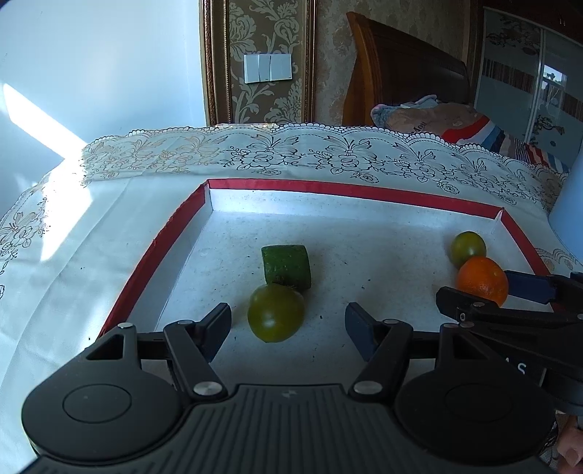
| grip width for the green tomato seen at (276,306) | 3.1 cm |
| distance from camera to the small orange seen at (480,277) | 15.6 cm |
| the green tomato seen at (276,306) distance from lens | 14.4 cm |
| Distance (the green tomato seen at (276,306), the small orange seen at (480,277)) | 14.2 cm |
